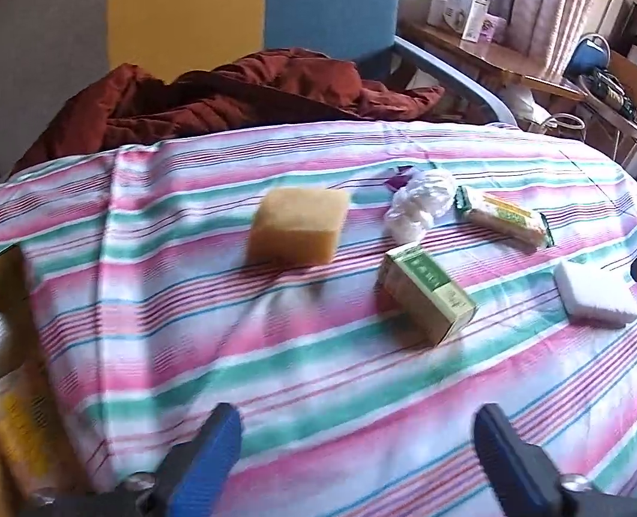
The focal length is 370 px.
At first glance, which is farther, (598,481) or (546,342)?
(546,342)

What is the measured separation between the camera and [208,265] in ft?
0.878

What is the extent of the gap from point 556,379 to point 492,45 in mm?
1355

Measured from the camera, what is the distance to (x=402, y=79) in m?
1.246

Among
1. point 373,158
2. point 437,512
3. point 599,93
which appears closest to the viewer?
point 437,512

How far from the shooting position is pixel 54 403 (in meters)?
0.182

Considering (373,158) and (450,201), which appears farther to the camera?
(373,158)

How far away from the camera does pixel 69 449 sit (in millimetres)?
164

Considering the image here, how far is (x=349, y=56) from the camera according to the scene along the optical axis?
35.06 inches

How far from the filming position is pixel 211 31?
0.734 metres

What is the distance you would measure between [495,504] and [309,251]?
0.674 ft

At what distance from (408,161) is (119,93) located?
434 mm

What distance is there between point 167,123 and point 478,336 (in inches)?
17.69

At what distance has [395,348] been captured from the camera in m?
0.234

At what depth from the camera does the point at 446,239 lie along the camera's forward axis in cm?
32.4

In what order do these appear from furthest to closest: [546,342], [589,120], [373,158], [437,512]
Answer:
[589,120] → [373,158] → [546,342] → [437,512]

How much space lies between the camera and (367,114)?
0.522 metres

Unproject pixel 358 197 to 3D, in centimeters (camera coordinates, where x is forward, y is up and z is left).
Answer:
(34.4, 5.8, -3.6)

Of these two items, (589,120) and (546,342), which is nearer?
(546,342)

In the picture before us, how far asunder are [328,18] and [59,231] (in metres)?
0.827

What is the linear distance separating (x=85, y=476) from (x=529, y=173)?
57.4 cm

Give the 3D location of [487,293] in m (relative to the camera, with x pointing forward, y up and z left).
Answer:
(0.282, -0.027, -0.140)

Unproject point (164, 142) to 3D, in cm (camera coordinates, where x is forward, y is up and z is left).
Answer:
(39.8, 14.1, 18.3)
